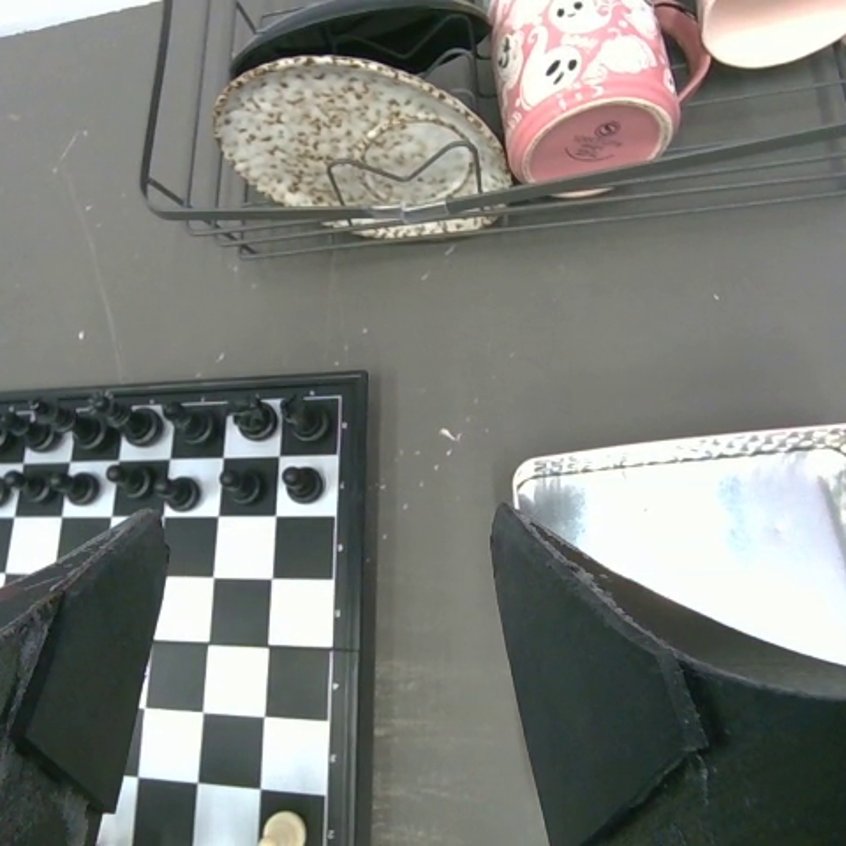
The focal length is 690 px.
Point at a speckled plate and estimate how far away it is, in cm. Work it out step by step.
Pixel: (302, 113)
Opposite edges: (215, 129), (490, 133)
Span in pixels = sqrt((490 - 215)^2 + (133 - 129)^2) = 275 px
True span: about 14.9 cm
Depth = focal length * true span / span in pixels = 690 * 14.9 / 275 = 37.4 cm
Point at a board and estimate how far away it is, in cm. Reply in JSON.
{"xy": [254, 700], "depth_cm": 37.0}
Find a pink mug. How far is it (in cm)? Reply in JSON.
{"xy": [591, 101], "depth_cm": 32.4}
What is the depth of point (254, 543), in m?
0.395
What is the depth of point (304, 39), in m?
0.345
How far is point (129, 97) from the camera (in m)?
0.547
